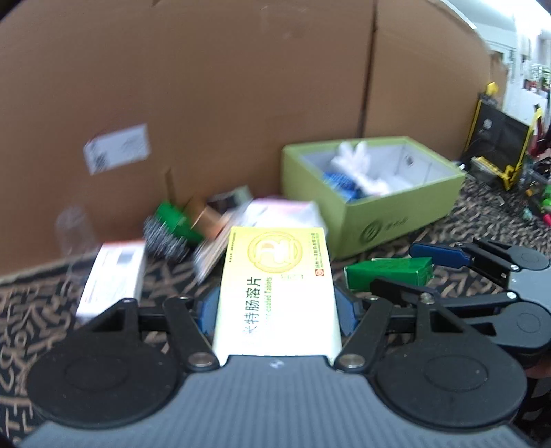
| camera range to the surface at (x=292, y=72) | 30 centimetres |
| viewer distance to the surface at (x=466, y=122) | 58 centimetres |
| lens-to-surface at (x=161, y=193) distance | 31 centimetres |
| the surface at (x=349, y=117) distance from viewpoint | 39 centimetres |
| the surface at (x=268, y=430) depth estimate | 4 centimetres |
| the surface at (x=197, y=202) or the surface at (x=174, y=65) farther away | the surface at (x=197, y=202) |
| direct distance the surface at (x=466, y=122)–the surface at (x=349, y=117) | 51 centimetres |
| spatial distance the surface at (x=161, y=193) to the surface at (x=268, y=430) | 32 centimetres |
